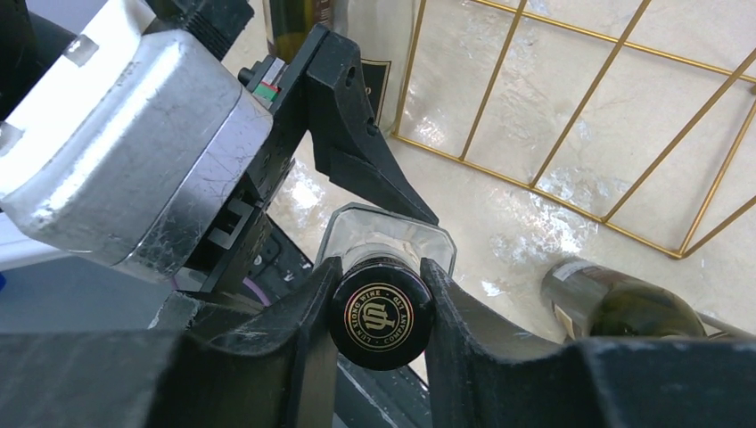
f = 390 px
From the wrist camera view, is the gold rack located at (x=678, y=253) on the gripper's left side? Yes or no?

no

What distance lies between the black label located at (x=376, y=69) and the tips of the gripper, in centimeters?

27.6 cm in a straight line.

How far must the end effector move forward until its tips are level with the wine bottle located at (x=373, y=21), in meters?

Around 0.285 m forward.

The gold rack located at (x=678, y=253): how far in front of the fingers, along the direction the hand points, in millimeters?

178 mm or so.

